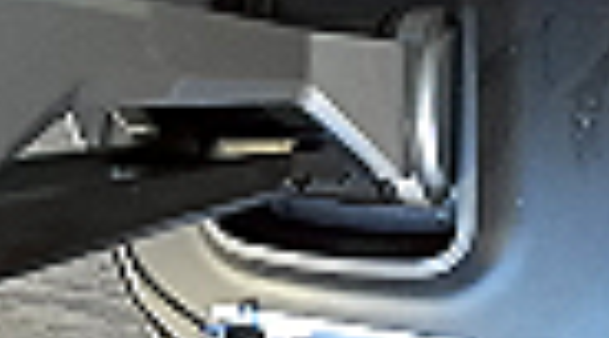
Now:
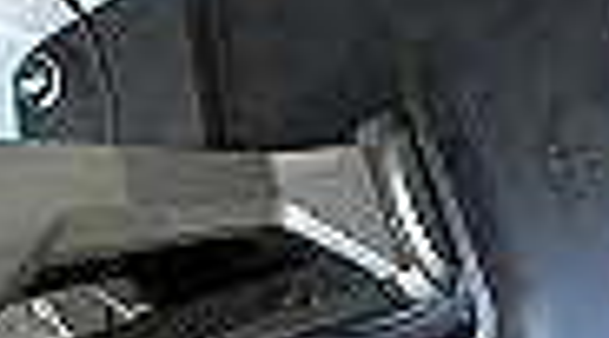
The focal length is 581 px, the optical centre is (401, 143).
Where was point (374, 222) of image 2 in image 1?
[390, 122]
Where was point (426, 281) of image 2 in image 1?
[421, 189]
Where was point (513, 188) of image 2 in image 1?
[536, 124]
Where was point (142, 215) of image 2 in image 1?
[169, 84]
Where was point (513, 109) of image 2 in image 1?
[567, 45]
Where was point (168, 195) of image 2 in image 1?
[200, 66]
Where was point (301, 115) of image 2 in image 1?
out of view
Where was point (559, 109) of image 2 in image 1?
out of view
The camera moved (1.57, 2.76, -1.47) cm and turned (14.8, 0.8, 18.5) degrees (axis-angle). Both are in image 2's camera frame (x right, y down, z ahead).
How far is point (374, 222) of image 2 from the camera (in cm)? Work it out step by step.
In image 1: (390, 122)
Lens distortion: small
Without the rotation = (390, 122) rotated by (-14.8, -0.8, -18.5) degrees = (400, 278)
Shift in y = 278 - 222 = 56 px
Pixels from centre = 278 - 143 = 135 px
Depth = (focal length * move down - pixels from centre * move ahead) / shift = (581 * 2.76 - 135 * (-1.47)) / 56 = (1603.56 - (-198.45)) / 56 = 1802.01 / 56 = 32.2 cm
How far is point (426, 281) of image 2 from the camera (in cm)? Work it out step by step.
In image 1: (421, 189)
Lens distortion: small
Without the rotation = (421, 189) rotated by (-14.8, -0.8, -18.5) degrees = (453, 336)
Shift in y = 336 - 281 = 55 px
Pixels from centre = 336 - 143 = 193 px
Depth = (focal length * move down - pixels from centre * move ahead) / shift = (581 * 2.76 - 193 * (-1.47)) / 55 = (1603.56 - (-283.71)) / 55 = 1887.27 / 55 = 34.3 cm
